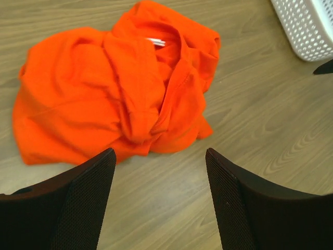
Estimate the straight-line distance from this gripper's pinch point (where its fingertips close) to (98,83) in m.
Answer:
0.122

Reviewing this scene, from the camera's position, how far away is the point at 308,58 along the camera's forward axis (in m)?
0.467

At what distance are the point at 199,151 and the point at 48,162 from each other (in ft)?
0.705

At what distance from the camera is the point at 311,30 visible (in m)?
0.416

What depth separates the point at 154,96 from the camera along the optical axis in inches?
9.44

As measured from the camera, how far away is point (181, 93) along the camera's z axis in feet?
0.878

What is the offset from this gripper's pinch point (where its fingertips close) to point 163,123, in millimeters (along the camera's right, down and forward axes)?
(0, -22, 111)

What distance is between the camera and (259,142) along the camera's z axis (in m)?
0.390

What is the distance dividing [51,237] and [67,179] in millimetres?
26

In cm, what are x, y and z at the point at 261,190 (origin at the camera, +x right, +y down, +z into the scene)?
(3.4, 2.3, 7.4)

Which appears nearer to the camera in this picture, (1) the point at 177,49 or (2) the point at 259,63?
(1) the point at 177,49

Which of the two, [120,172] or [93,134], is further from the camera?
[120,172]

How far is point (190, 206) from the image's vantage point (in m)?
0.310

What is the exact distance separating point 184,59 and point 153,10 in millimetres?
120

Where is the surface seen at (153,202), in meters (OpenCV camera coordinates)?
(-0.020, 0.105, 0.289)

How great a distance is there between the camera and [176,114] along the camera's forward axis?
273 millimetres

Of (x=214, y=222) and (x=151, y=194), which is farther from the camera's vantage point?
(x=214, y=222)

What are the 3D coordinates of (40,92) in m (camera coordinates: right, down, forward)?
(-0.132, -0.036, 0.209)

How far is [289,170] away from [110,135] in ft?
1.201

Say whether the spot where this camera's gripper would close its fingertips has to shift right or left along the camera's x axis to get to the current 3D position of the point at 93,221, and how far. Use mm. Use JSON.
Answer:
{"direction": "left", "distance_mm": 31}

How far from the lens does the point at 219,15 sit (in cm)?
41.1

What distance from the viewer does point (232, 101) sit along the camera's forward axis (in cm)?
38.2

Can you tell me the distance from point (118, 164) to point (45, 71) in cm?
14.2

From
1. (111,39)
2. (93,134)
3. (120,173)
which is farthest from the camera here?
(120,173)

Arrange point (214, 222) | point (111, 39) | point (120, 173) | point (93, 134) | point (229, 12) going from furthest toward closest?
point (229, 12), point (214, 222), point (120, 173), point (111, 39), point (93, 134)

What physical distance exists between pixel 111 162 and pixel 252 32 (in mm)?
446

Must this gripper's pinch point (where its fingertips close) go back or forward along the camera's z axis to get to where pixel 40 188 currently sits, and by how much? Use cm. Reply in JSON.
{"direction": "back", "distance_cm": 7.2}
